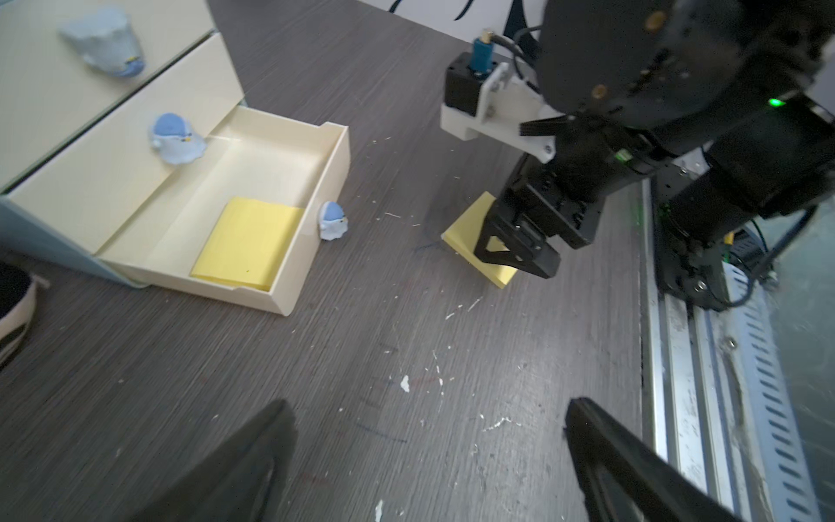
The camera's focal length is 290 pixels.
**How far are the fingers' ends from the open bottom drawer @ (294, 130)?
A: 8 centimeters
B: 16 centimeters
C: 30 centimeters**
C

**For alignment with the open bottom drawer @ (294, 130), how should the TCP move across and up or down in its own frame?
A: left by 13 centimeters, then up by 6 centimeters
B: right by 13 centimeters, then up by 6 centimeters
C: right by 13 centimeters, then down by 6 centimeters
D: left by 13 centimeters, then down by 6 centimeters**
A

